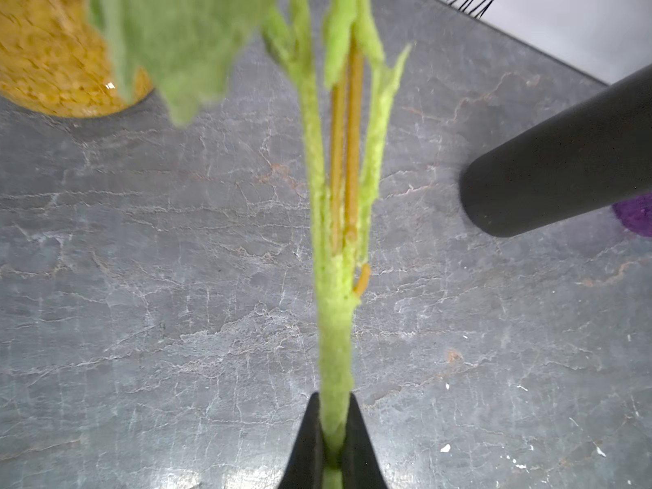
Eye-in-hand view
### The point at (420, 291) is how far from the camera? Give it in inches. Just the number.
11.4

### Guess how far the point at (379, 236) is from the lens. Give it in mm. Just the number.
287

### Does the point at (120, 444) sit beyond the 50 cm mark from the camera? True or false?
false

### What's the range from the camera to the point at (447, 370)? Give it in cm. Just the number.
28.2

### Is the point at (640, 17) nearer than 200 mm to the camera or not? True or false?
false

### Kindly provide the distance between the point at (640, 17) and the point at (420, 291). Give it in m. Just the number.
0.515

